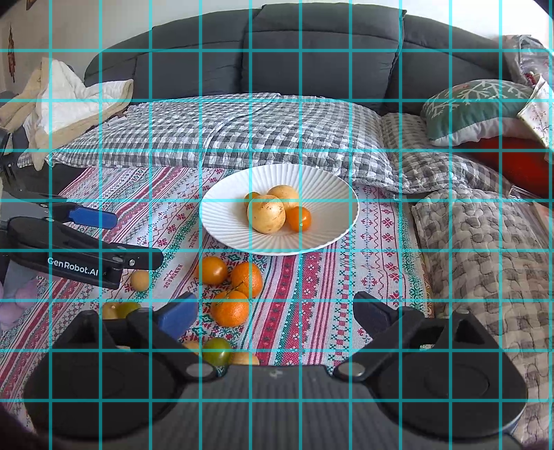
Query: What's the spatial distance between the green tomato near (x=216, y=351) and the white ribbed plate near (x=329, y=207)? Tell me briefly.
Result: Straight line: 0.240 m.
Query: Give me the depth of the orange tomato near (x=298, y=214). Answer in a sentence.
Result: I'd say 0.328 m.
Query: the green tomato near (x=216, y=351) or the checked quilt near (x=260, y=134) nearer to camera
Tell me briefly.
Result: Closer: the green tomato
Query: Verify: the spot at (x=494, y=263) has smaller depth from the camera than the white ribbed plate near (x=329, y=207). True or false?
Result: true
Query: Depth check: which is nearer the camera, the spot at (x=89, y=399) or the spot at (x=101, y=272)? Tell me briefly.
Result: The spot at (x=89, y=399), by the look of it.
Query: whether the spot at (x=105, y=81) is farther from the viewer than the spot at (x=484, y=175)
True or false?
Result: true
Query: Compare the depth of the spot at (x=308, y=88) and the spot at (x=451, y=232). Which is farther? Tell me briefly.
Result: The spot at (x=308, y=88).
